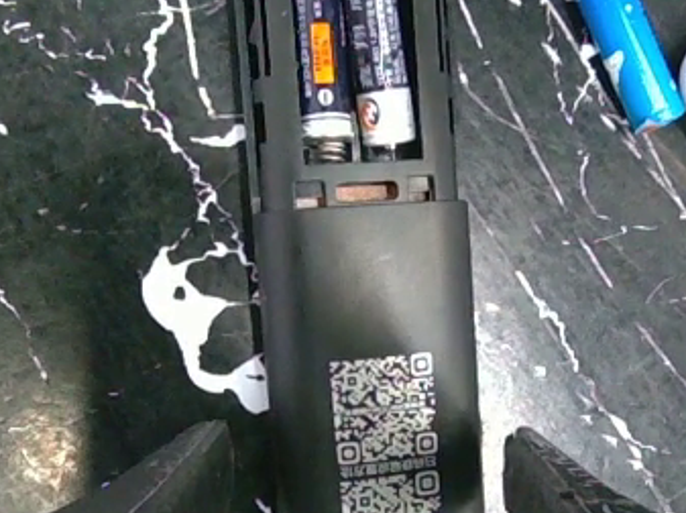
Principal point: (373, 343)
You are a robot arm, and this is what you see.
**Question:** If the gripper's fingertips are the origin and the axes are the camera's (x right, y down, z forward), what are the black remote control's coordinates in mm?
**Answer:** [2, -2, -7]

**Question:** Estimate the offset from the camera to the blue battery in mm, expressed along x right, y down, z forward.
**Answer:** [46, -63, 150]

